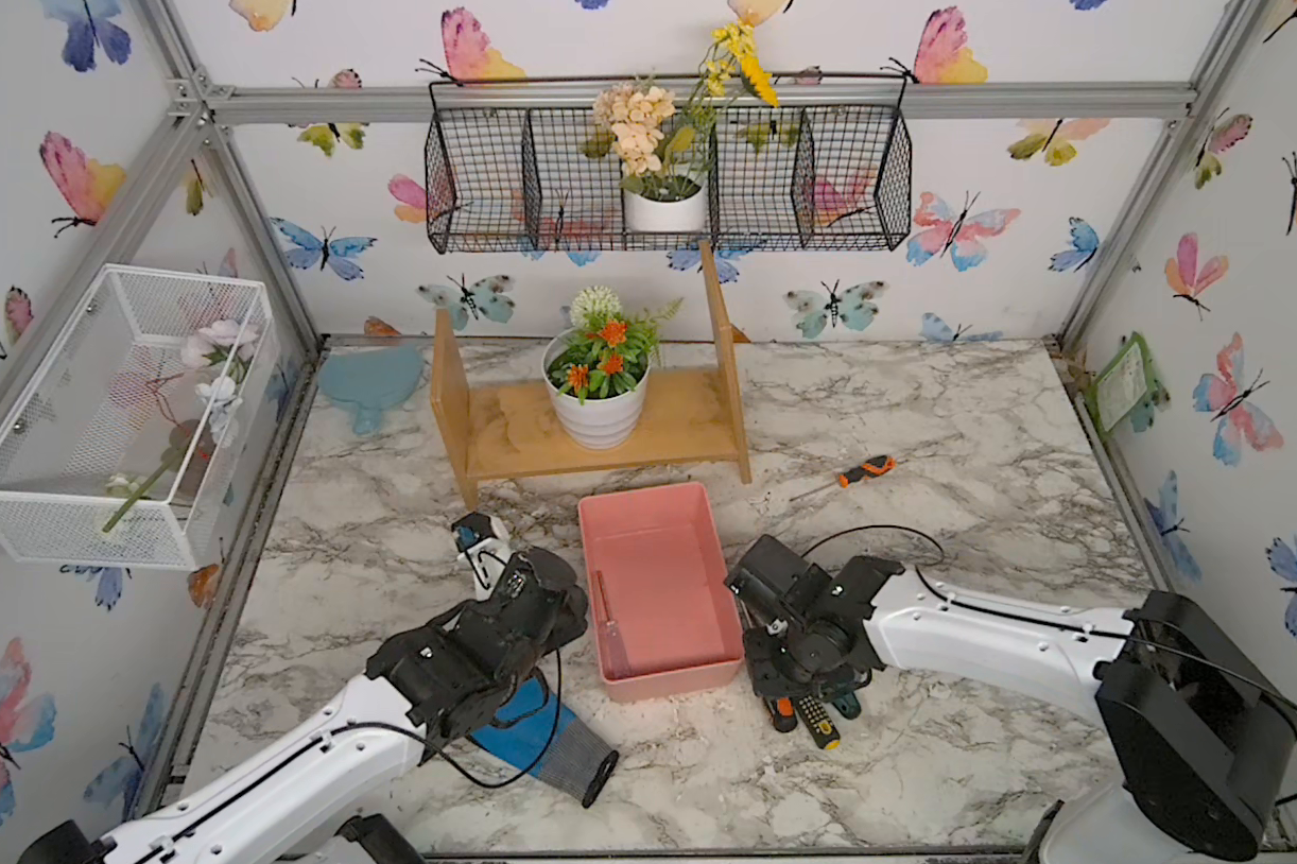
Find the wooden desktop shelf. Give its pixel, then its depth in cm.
(499, 428), 103.5 cm
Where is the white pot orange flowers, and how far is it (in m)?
(598, 367), 0.900 m
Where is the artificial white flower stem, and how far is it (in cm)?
(218, 422), 71.0 cm
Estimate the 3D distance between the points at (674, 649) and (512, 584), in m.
0.362
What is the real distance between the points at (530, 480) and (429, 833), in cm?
43.4
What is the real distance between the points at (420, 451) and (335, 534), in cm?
15.7
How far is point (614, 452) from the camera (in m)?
1.004
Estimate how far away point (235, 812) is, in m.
0.461
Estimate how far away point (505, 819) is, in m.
0.811
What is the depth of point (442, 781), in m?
0.831
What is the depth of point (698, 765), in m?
0.841
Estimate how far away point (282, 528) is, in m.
1.029
